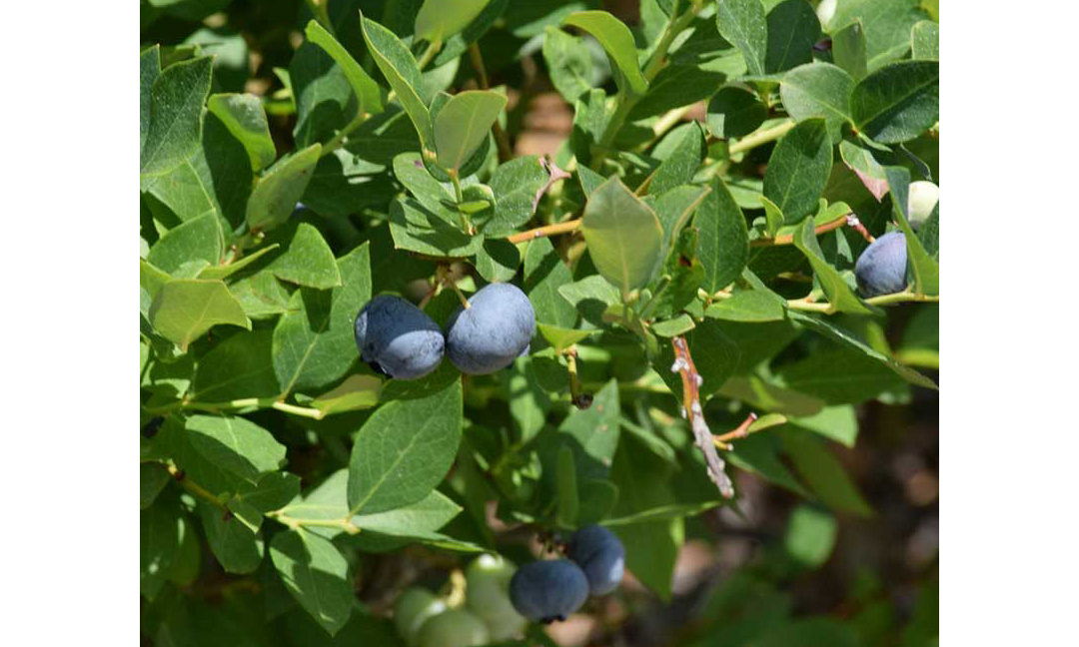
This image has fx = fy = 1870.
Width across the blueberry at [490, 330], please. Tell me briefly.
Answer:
Around 0.5 in across.
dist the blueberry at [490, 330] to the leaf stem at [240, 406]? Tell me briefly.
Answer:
Estimated: 2.1 in.
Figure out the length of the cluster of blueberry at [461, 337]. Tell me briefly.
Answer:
Roughly 1.0 in.
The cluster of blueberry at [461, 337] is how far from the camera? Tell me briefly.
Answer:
Roughly 10.3 in.
